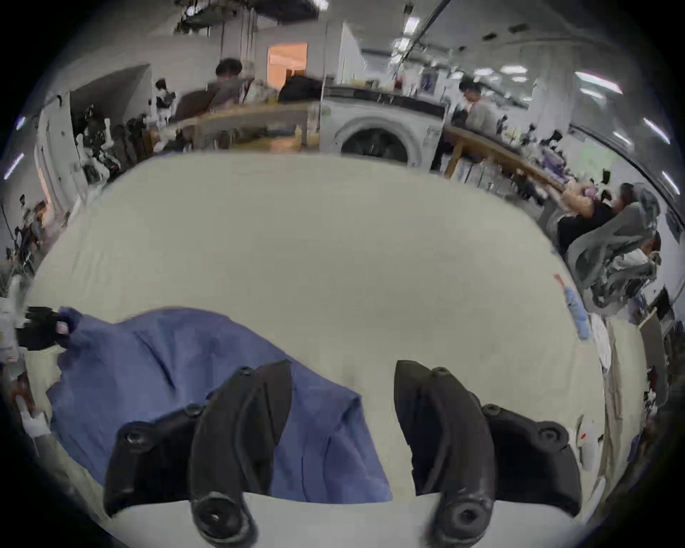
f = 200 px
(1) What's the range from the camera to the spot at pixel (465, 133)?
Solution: approx. 683 millimeters
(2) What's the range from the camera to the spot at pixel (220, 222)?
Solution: approx. 340 millimeters
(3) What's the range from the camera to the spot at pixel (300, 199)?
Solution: approx. 399 millimeters
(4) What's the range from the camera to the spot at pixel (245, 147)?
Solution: approx. 1108 millimeters
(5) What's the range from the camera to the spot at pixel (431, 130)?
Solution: approx. 734 millimeters
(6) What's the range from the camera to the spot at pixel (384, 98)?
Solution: approx. 659 millimeters
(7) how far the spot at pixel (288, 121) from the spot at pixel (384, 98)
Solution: approx. 506 millimeters
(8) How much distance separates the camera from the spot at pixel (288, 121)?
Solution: approx. 845 millimeters
